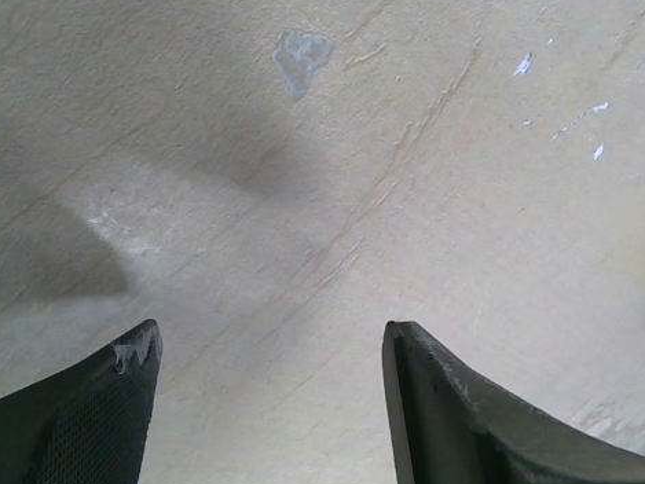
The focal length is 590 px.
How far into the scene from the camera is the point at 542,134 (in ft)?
0.712

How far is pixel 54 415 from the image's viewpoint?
86mm

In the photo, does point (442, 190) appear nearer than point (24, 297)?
No

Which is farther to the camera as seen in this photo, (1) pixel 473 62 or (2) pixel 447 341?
(2) pixel 447 341

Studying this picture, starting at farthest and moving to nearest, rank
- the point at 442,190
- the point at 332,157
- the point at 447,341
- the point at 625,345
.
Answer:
the point at 625,345 → the point at 447,341 → the point at 442,190 → the point at 332,157

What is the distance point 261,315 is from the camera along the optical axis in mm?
188

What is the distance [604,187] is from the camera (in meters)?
0.260

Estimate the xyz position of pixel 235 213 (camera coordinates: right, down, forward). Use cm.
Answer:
(-2.4, -0.8, 16.3)

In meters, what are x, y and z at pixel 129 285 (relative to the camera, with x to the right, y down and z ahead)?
(-0.051, 0.011, 0.156)

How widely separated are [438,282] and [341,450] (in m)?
0.085

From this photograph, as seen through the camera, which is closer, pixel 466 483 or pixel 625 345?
pixel 466 483

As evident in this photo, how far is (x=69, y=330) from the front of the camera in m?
0.153

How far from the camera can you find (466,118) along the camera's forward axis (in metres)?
0.193

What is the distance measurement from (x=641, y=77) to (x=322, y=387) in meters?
0.175

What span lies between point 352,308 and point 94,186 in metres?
0.103

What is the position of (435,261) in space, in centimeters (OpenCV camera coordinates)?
(4.2, 0.7, 22.2)

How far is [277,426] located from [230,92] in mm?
131

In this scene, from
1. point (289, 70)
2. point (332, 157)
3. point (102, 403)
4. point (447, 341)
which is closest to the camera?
point (102, 403)

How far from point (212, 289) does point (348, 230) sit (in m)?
0.047

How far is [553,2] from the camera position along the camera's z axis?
18.7 centimetres

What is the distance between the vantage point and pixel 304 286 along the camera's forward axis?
0.627 feet

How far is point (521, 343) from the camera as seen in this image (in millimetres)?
292

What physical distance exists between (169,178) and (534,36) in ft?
0.412
